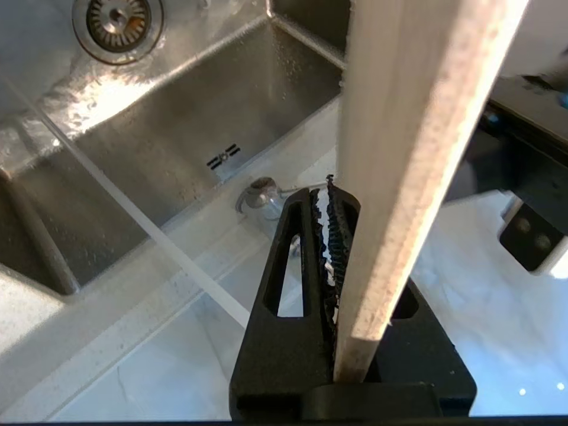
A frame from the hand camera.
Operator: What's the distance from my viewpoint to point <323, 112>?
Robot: 21.3 inches
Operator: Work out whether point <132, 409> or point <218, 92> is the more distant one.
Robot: Point <218, 92>
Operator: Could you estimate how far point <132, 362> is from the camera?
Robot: 19.3 inches
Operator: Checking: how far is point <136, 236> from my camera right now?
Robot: 18.7 inches
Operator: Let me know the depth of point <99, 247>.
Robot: 18.4 inches
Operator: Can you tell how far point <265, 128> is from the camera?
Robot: 20.9 inches
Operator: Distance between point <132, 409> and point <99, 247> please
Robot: 8.0 inches
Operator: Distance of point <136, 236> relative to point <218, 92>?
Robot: 9.4 inches
